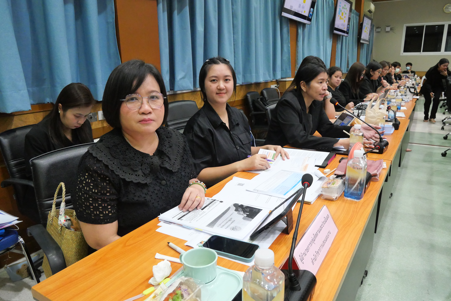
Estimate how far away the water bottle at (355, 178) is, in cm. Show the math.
Edges: (358, 149), (353, 200)
Actual span: about 19.3 cm
Apparent span = sqrt((358 - 353)^2 + (200 - 149)^2) = 51 px
Focal length: about 300 px
Depth = focal length * actual span / apparent span = 300 * 19.3 / 51 = 113.5 cm
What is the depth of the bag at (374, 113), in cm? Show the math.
Edges: (377, 98), (377, 125)
Actual span: about 22.9 cm
Apparent span = 125 - 98 = 27 px
Depth = focal length * actual span / apparent span = 300 * 22.9 / 27 = 254.4 cm
